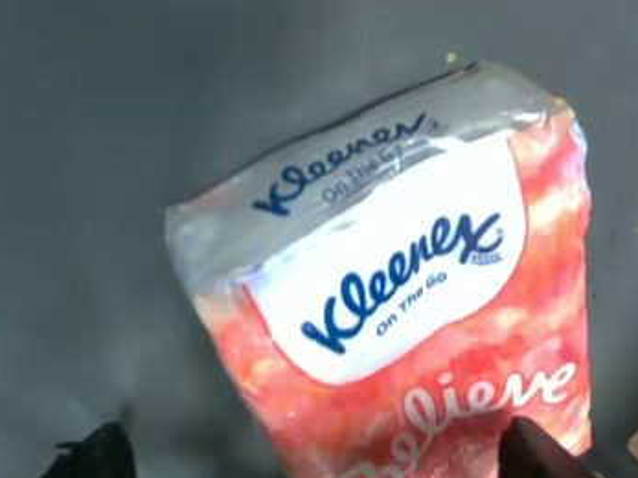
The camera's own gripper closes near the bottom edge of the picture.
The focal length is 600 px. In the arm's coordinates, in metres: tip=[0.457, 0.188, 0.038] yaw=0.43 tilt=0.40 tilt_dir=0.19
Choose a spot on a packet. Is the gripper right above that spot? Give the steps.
Packet: pixel (377, 258)
Where the gripper would land: (326, 454)
Offset right in the image ≈ 0.005 m
Offset up in the image ≈ 0.038 m
Image right, in the arm's axes = (cos(yaw), sin(yaw)) = (cos(0.43), sin(0.43)) = (0.909, 0.417)
Image up, in the arm's axes = (-sin(yaw), cos(yaw)) = (-0.417, 0.909)
Move = offset right × image right + offset up × image up = 0.005 × (0.909, 0.417) + 0.038 × (-0.417, 0.909) = (-0.011, 0.037) m
Target = tip + move = (0.457, 0.188) + (-0.011, 0.037) = (0.446, 0.225) m
Distance to move = √((-0.011)² + 0.037²) = 0.039 m
Lined up (within 0.02 m)? 0.039 ≥ 0.02, so no
